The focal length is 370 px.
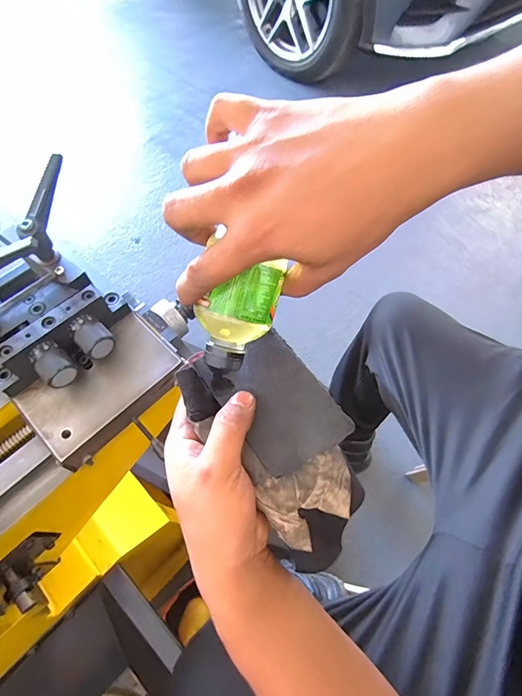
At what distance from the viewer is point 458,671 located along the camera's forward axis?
0.334m

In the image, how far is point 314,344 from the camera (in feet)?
3.727

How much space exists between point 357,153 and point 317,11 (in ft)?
6.934

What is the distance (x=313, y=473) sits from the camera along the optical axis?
27.3cm

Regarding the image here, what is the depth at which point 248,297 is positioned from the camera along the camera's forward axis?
0.243 meters

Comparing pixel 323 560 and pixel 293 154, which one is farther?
pixel 323 560

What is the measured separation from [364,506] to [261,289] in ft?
2.918

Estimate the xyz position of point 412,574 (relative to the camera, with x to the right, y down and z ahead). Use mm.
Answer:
(167, 249, 408)

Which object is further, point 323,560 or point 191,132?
point 191,132

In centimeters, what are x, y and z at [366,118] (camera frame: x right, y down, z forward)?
(5.1, -11.2, 18.1)

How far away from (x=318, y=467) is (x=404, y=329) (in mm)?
328

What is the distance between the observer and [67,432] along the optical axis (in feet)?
1.193

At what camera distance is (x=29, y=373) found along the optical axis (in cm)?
36.7

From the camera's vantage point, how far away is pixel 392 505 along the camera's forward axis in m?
0.970

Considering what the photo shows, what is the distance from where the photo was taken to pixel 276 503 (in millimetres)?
263

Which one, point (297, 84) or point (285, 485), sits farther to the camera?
point (297, 84)

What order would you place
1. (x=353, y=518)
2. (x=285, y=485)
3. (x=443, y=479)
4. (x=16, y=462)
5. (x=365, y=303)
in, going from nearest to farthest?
(x=285, y=485), (x=16, y=462), (x=443, y=479), (x=353, y=518), (x=365, y=303)

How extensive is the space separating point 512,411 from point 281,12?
79.95 inches

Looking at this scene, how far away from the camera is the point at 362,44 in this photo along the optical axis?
151.8 centimetres

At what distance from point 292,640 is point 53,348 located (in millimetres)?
317

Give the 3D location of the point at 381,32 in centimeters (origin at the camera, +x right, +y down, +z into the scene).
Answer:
(48.2, -125.9, 148.1)

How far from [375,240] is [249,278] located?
0.081 metres

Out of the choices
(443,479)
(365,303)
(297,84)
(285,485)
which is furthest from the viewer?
(297,84)
